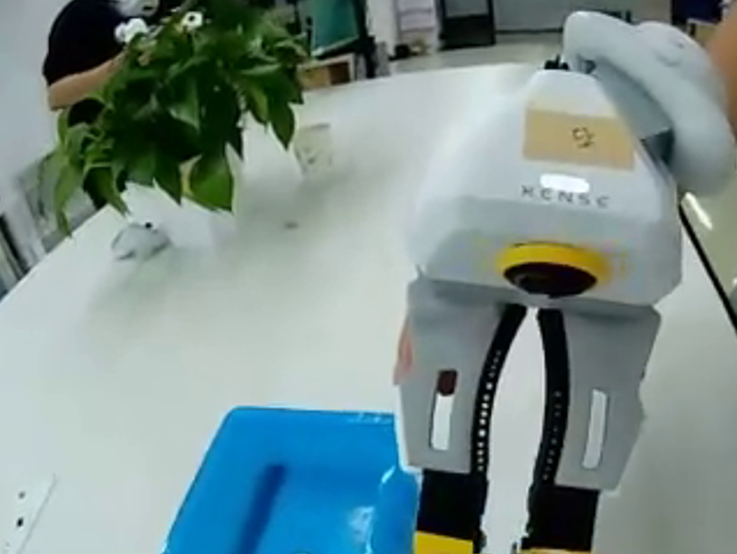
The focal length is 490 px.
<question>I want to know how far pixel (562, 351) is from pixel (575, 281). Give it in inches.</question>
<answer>1.9 in</answer>
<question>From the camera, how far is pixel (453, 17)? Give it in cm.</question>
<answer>605.3 cm</answer>
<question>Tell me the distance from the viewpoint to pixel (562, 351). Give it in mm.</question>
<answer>150 mm</answer>
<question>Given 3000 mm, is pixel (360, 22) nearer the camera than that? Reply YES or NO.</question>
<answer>YES</answer>
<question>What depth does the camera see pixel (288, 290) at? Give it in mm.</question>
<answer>510 mm</answer>
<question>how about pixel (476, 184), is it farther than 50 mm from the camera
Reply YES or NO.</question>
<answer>YES</answer>
